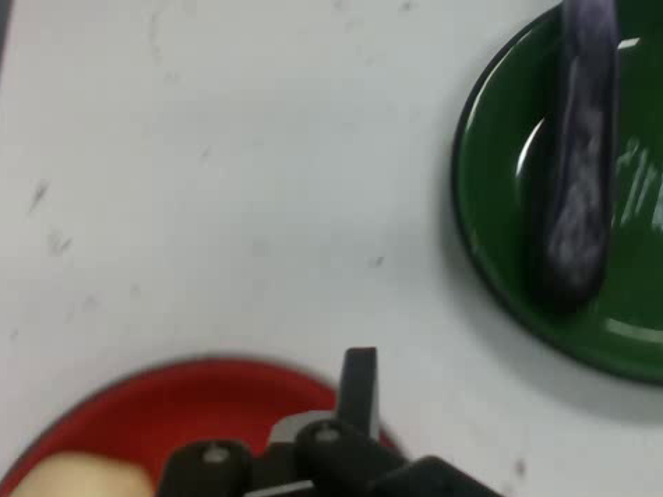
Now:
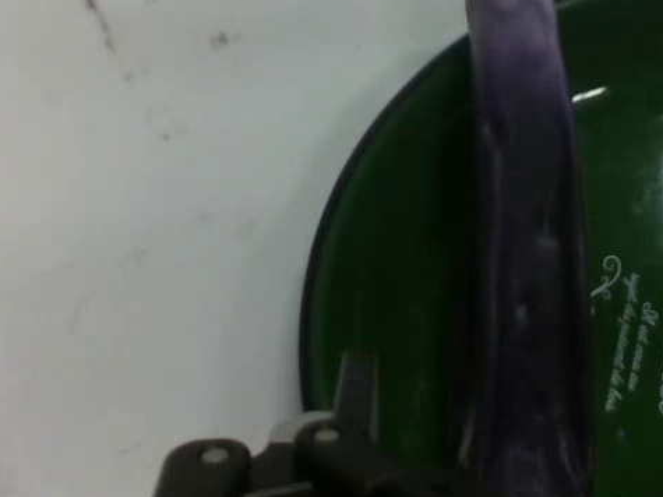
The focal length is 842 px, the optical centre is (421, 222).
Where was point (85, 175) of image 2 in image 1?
[319, 78]
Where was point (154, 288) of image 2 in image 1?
[358, 143]
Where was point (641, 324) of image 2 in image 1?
[646, 176]
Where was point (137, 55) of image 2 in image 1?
[354, 12]
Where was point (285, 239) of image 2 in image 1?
[439, 120]
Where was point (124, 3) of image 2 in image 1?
out of view
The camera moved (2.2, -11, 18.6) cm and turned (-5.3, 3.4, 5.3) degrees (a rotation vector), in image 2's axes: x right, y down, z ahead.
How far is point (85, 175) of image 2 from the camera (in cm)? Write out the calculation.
Match in image 1: (319, 78)
Lens distortion: small
With the camera's turn undone = (319, 78) rotated by (5.3, -3.4, -5.3) degrees = (248, 7)
Parallax in y = 7 - 175 = -168 px
Pixels from centre = 7 - 222 = -215 px
Depth = (focal length * move down - pixels from centre * move ahead) / parallax = (842 * (-11) - (-215) * 18.6) / (-168) = (-9262 - (-3999)) / (-168) = -5263 / (-168) = 31.3 cm
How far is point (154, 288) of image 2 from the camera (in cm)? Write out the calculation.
Match in image 1: (358, 143)
Lens distortion: small
With the camera's turn undone = (358, 143) rotated by (5.3, -3.4, -5.3) degrees = (296, 71)
Parallax in y = 71 - 288 = -217 px
Pixels from centre = 71 - 222 = -151 px
Depth = (focal length * move down - pixels from centre * move ahead) / parallax = (842 * (-11) - (-151) * 18.6) / (-217) = (-9262 - (-2808.6)) / (-217) = -6453.4 / (-217) = 29.7 cm
